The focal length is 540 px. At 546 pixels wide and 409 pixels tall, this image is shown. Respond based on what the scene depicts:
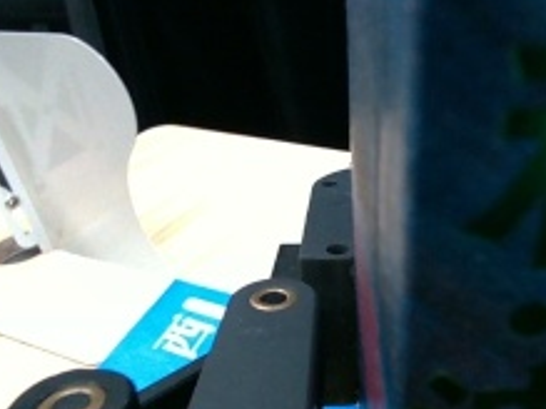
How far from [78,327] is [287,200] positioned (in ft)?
0.644

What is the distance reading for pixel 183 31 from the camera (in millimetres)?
1309

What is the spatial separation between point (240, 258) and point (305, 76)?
2.370 ft

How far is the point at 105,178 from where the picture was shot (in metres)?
0.383

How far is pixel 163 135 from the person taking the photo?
2.155 ft

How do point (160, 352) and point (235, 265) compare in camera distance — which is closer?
point (160, 352)

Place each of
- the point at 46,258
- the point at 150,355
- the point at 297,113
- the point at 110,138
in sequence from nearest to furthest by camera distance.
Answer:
the point at 150,355 < the point at 110,138 < the point at 46,258 < the point at 297,113

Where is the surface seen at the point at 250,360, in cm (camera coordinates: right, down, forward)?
(-0.2, 1.8, 6.4)

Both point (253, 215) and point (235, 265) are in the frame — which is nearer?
point (235, 265)

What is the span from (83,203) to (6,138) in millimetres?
69

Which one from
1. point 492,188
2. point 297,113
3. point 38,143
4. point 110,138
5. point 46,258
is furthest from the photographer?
point 297,113

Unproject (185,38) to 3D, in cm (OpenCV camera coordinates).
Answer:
(-19.2, -38.1, 131.6)

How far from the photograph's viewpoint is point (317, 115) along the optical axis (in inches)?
43.14

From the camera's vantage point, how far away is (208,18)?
1.225 meters

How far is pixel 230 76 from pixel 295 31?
256 millimetres

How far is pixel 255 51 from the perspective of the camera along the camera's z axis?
115.6 centimetres

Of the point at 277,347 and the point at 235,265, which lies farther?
the point at 235,265

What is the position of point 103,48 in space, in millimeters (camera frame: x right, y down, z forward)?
(-409, -385, 1449)

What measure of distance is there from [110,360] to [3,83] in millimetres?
207

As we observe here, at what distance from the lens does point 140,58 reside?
4.824 ft

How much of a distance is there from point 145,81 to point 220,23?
36.7 cm

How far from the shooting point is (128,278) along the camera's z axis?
1.360 feet

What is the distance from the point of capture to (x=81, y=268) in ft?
1.437
